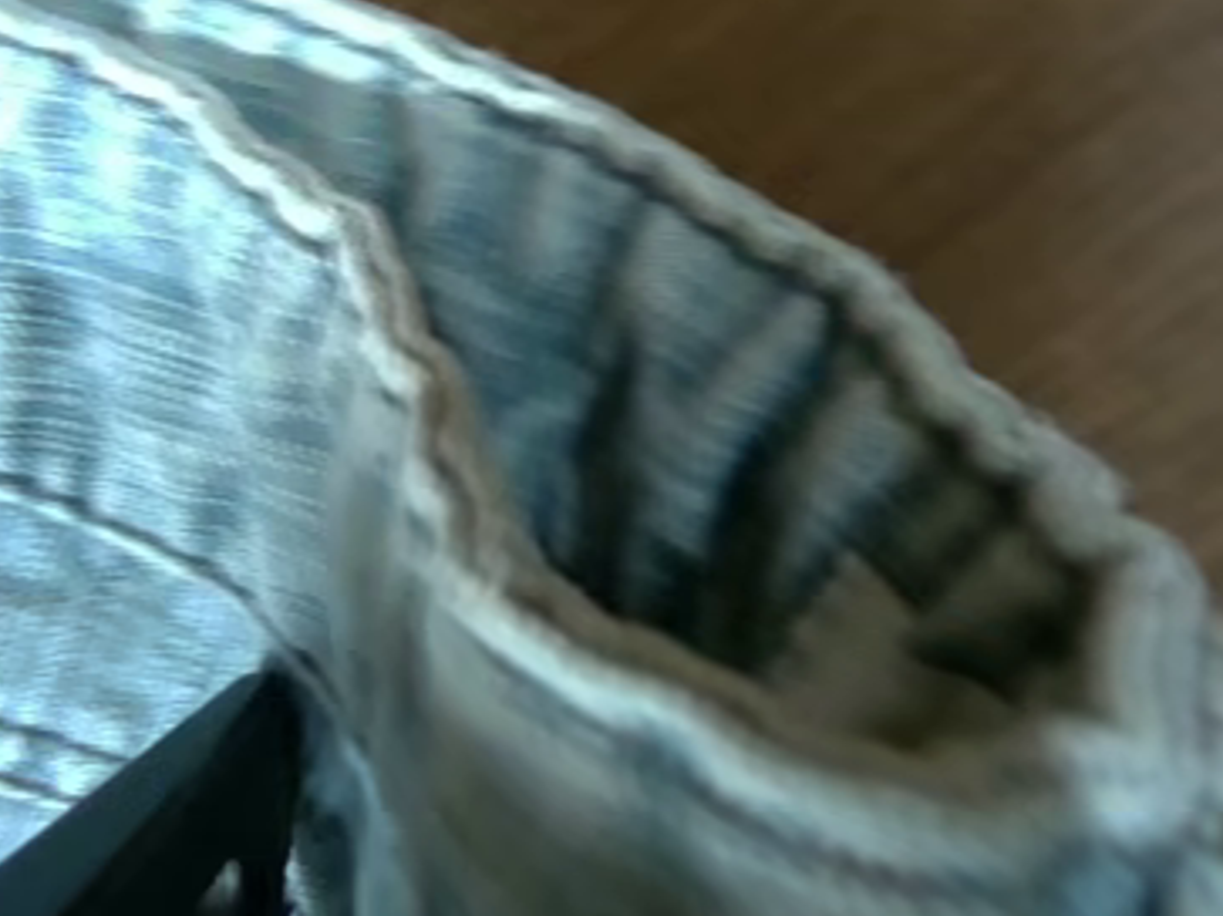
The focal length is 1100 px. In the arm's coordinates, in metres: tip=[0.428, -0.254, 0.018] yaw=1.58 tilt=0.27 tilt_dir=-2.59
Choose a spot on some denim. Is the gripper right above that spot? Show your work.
Denim: pixel (631, 476)
Going straight down, the gripper lands at: (586, 728)
Offset right in the picture ≈ 0.003 m
Offset up in the picture ≈ 0.020 m
Picture right, in the arm's axes = (cos(yaw), sin(yaw)) = (cos(1.58), sin(1.58)) = (-0.009, 1.000)
Picture up, in the arm's axes = (-sin(yaw), cos(yaw)) = (-1.000, -0.009)
Move = offset right * picture right + offset up * picture up = 0.003 * (-0.009, 1.000) + 0.020 * (-1.000, -0.009) = (-0.020, 0.003) m
Goal = tip + move = (0.428, -0.254) + (-0.020, 0.003) = (0.408, -0.251) m
Length of the move = sqrt((-0.020)^2 + 0.003^2) = 0.02022 m
Lined up (within 0.02 m)? 0.02022 >= 0.02, so no
